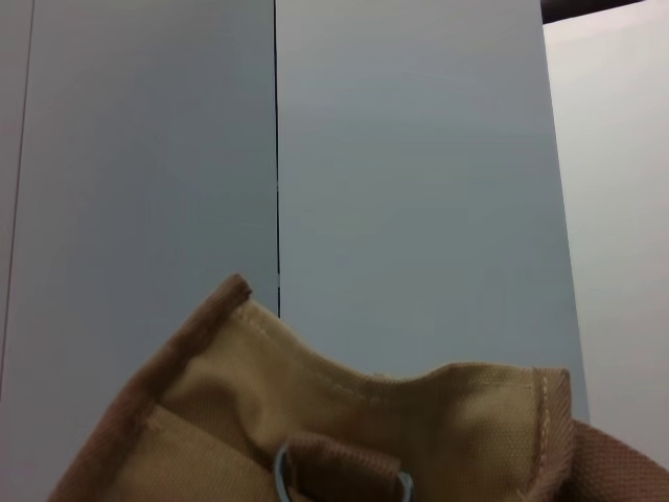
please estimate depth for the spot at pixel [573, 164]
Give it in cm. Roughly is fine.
124 cm
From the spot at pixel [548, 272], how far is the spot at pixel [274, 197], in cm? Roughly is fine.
41 cm
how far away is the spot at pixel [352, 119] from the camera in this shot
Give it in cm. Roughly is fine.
91 cm
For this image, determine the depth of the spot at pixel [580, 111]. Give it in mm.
1324 mm
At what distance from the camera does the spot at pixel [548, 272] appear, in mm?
917 mm
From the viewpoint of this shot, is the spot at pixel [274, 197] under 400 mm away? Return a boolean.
false
